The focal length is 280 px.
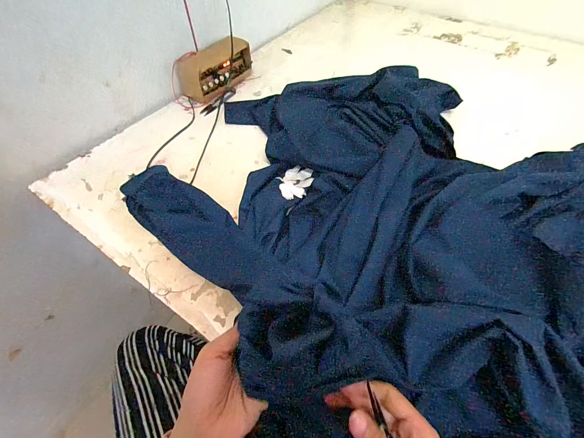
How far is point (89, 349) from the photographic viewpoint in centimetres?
89.0

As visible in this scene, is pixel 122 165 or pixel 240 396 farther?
pixel 122 165

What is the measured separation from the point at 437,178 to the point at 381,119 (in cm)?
16.7

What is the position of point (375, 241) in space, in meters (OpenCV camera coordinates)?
(0.116, 0.031, 0.395)

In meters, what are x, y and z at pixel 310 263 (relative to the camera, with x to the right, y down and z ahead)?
(0.026, 0.063, 0.401)

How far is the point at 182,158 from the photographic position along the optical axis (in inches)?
21.91

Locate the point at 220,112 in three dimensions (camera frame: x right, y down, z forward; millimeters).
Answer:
(-161, -241, 638)

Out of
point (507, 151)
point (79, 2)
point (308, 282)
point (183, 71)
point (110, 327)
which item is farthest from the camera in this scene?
point (110, 327)

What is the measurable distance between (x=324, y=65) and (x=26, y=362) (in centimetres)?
110.5

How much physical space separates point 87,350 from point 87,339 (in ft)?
0.143

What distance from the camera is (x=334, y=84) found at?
2.022 ft

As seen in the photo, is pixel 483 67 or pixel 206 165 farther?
pixel 483 67

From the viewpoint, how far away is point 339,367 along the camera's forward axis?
0.340m

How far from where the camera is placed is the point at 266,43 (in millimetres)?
856

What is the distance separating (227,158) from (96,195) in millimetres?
240

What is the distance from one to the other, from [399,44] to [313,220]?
2.328 ft

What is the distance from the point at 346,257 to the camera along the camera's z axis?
0.393 meters

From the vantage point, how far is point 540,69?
0.745 metres

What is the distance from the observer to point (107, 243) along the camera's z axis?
0.450m

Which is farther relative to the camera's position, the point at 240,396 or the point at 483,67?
the point at 483,67

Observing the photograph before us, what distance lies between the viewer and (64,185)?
0.512 m

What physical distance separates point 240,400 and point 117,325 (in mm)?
911

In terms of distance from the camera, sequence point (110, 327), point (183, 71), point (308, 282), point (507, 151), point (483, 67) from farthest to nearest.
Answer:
point (110, 327) > point (483, 67) > point (183, 71) > point (507, 151) > point (308, 282)
